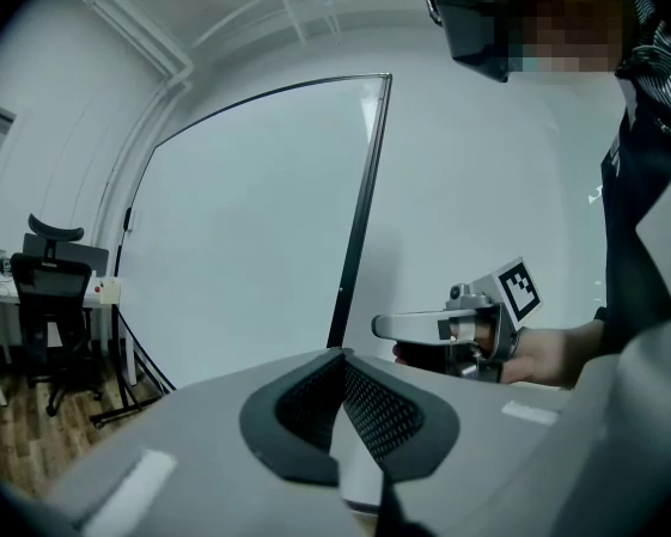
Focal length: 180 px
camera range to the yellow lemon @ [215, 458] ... no yellow lemon in view
pixel of the whiteboard ... [246, 237]
